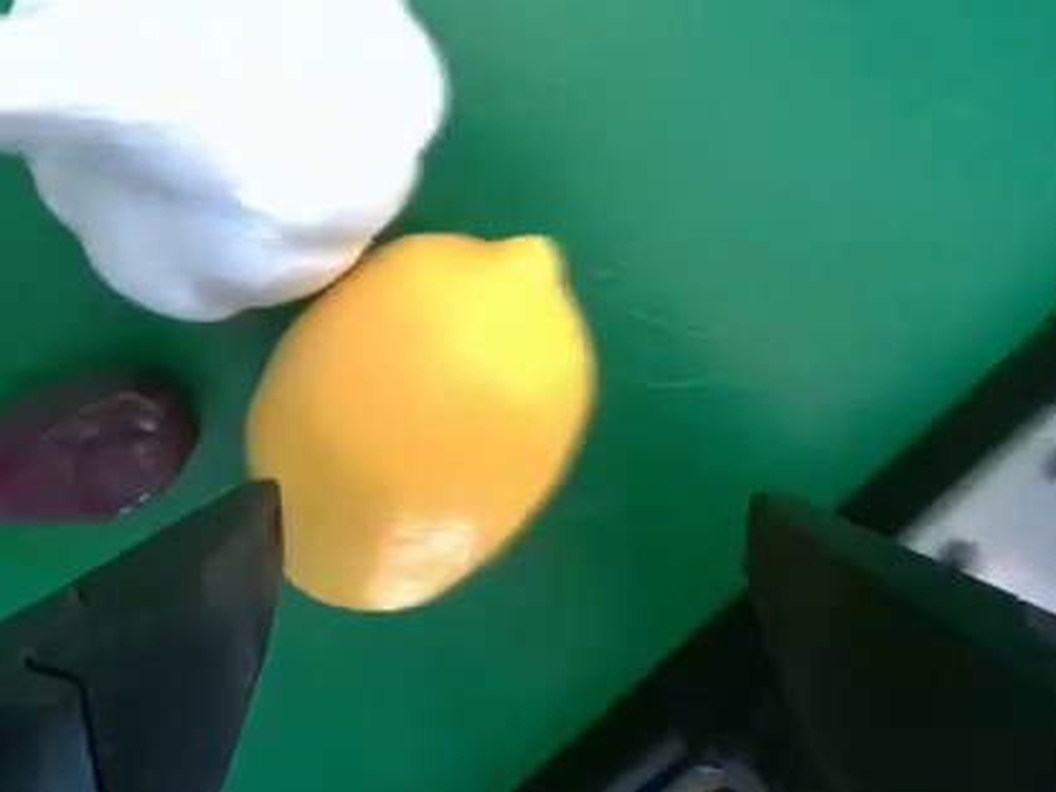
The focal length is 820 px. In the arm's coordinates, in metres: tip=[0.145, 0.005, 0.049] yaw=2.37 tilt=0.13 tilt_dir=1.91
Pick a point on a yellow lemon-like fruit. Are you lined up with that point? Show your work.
Yellow lemon-like fruit: at (422, 412)
Where the gripper would land: (514, 478)
Offset right in the picture ≈ -0.013 m
Offset up in the picture ≈ 0.011 m
Picture right, in the arm's axes = (cos(yaw), sin(yaw)) = (cos(2.37), sin(2.37)) = (-0.717, 0.697)
Picture up, in the arm's axes = (-sin(yaw), cos(yaw)) = (-0.697, -0.717)
Move = offset right × picture right + offset up × picture up = -0.013 × (-0.717, 0.697) + 0.011 × (-0.697, -0.717) = (0.002, -0.017) m
New position = tip + move = (0.145, 0.005) + (0.002, -0.017) = (0.147, -0.012) m
Length of the move = √(0.002² + (-0.017)²) = 0.017 m
Lined up (within 0.02 m)? 0.017 < 0.02, so yes
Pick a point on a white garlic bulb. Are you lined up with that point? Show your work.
White garlic bulb: at (194, 105)
Where the gripper would land: (514, 478)
Offset right in the picture ≈ -0.038 m
Offset up in the picture ≈ 0.052 m
Picture right, in the arm's axes = (cos(yaw), sin(yaw)) = (cos(2.37), sin(2.37)) = (-0.717, 0.697)
Picture up, in the arm's axes = (-sin(yaw), cos(yaw)) = (-0.697, -0.717)
Move = offset right × picture right + offset up × picture up = -0.038 × (-0.717, 0.697) + 0.052 × (-0.697, -0.717) = (-0.009, -0.064) m
New position = tip + move = (0.145, 0.005) + (-0.009, -0.064) = (0.136, -0.059) m
Length of the move = √((-0.009)² + (-0.064)²) = 0.065 m
Lined up (within 0.02 m)? 0.065 ≥ 0.02, so no
